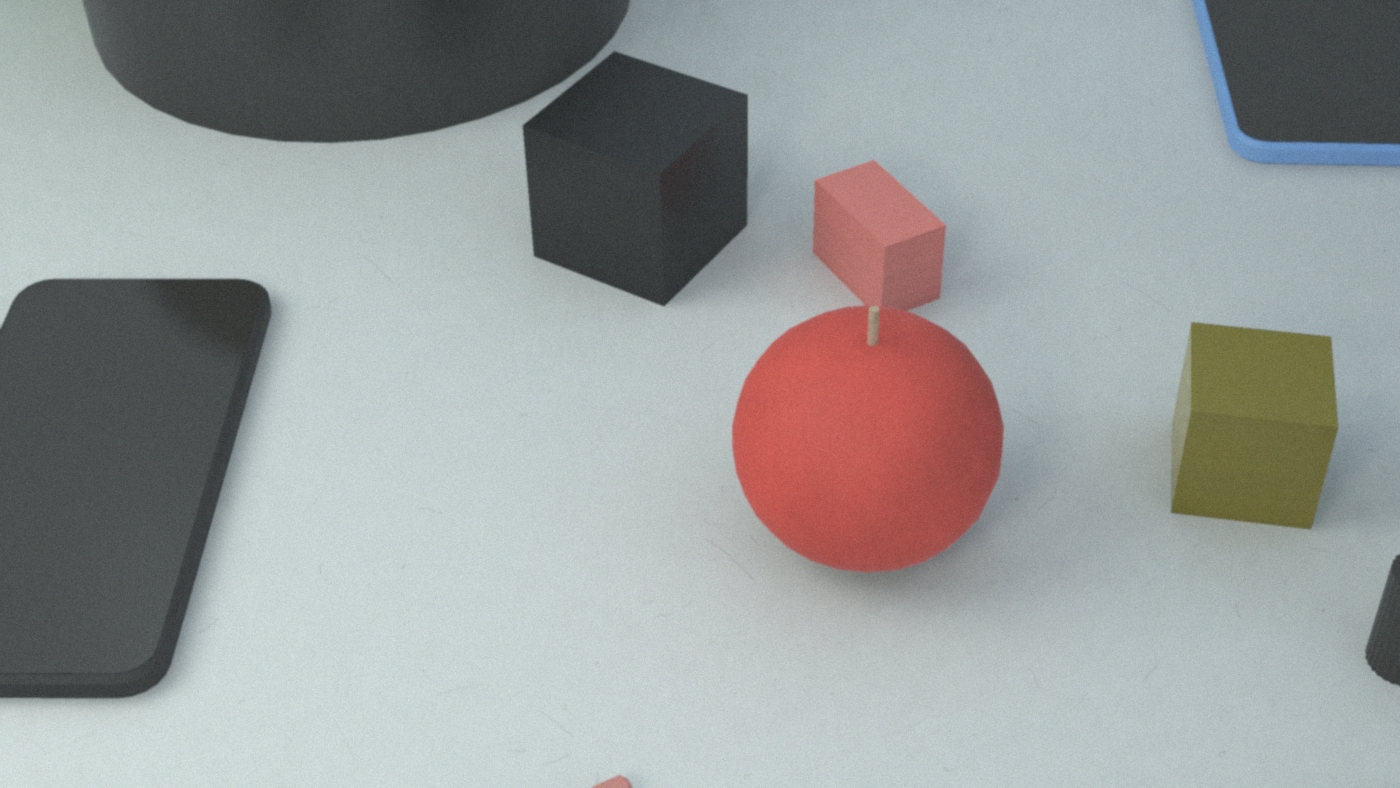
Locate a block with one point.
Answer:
[1253, 425]

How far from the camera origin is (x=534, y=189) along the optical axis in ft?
1.910

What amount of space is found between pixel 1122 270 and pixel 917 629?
16.0cm

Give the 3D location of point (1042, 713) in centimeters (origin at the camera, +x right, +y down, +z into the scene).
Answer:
(8.0, 7.5, 46.4)

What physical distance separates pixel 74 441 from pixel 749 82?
0.856 ft

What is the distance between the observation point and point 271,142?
64.8 cm

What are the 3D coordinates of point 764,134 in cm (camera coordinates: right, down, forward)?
(2.1, -8.5, 64.8)

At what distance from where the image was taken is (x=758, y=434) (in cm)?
47.2

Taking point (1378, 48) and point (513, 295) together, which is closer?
point (513, 295)

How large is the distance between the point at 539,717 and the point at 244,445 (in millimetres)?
128

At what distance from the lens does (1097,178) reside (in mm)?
626

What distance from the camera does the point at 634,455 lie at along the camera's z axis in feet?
1.748

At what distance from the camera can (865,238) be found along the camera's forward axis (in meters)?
0.566

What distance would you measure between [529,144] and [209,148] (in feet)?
0.438

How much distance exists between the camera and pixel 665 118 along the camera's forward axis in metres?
0.571

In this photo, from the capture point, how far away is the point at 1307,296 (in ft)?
1.903

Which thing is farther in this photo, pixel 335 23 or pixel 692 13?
pixel 692 13

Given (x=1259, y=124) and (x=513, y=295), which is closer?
(x=513, y=295)

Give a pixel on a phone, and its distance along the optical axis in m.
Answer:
(113, 470), 0.519 m
